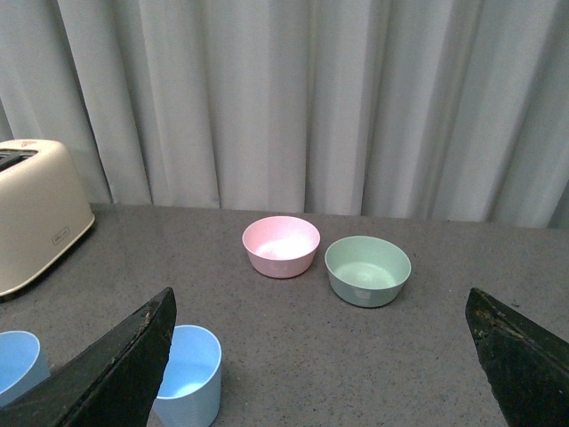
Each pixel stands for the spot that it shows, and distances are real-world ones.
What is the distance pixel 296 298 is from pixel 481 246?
1.122ft

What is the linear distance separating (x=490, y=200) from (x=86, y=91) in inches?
29.65

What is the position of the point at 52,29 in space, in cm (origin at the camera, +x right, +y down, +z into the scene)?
(-37.6, -30.4, 56.7)

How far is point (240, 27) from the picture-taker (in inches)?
21.18

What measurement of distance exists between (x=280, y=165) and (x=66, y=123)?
1.307 feet

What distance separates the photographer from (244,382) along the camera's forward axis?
383 mm

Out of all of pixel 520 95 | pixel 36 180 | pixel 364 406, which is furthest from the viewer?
pixel 520 95

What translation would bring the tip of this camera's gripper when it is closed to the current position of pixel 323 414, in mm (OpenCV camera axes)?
(30, 174, 252)

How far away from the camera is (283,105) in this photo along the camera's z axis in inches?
23.15

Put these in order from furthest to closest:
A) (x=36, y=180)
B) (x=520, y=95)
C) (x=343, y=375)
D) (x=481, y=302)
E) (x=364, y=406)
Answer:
1. (x=520, y=95)
2. (x=36, y=180)
3. (x=343, y=375)
4. (x=364, y=406)
5. (x=481, y=302)

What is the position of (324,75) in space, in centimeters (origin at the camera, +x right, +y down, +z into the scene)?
(6.5, -23.7, 58.6)

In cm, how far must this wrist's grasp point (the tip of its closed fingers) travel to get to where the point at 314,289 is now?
41.8

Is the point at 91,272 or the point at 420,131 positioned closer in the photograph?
the point at 91,272

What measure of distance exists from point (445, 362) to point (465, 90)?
1.484 feet

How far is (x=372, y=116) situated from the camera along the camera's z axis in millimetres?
618

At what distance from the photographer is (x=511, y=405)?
8.2cm

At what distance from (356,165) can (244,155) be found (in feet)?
0.68

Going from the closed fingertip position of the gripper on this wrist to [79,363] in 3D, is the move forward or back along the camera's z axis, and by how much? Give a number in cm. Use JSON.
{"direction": "back", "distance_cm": 3.1}

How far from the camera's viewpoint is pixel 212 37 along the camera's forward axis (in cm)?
56.2

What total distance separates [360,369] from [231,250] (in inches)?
11.31

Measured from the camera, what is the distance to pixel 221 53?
1.870 feet

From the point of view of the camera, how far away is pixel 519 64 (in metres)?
0.55

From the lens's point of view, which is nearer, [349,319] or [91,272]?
[349,319]

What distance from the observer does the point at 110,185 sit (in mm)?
708

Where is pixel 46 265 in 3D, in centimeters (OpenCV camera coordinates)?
(-36.3, 7.3, 53.4)

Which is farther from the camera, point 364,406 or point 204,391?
point 364,406

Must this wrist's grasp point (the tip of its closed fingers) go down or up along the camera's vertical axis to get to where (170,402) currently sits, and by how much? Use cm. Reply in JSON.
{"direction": "down", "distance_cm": 12.9}
